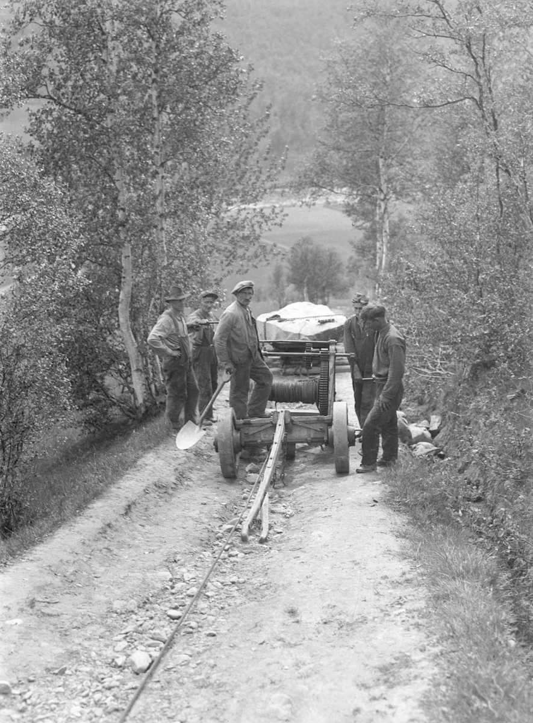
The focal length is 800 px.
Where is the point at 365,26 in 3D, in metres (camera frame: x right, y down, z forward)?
(4.18, -14.17, 34.09)

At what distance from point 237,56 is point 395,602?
1628 cm

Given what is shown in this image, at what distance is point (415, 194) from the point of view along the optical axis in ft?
119

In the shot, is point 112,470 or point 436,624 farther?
point 112,470

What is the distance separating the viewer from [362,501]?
9.81m

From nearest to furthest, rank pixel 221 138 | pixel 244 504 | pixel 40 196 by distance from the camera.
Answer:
pixel 244 504
pixel 40 196
pixel 221 138

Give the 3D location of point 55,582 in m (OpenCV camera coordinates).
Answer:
(-2.00, 2.09, 7.61)

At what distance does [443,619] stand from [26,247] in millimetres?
10129

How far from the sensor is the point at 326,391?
1227cm

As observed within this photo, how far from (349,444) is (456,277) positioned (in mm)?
5594

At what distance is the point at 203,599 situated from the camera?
7680 mm

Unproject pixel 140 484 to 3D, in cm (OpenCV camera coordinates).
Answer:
(-169, 164, 1077)

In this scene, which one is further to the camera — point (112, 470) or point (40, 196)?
point (40, 196)

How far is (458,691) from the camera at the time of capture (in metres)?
5.09

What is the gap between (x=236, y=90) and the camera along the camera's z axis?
20.5 metres

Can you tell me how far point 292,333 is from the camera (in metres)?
19.3

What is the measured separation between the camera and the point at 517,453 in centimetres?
1050

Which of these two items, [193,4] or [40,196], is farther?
[193,4]

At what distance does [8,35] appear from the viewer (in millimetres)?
16641

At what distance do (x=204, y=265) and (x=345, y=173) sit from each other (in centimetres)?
1864

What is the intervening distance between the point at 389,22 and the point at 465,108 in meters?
17.1

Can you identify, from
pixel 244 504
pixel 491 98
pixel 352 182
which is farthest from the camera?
pixel 352 182

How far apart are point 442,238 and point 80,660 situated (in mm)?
12137
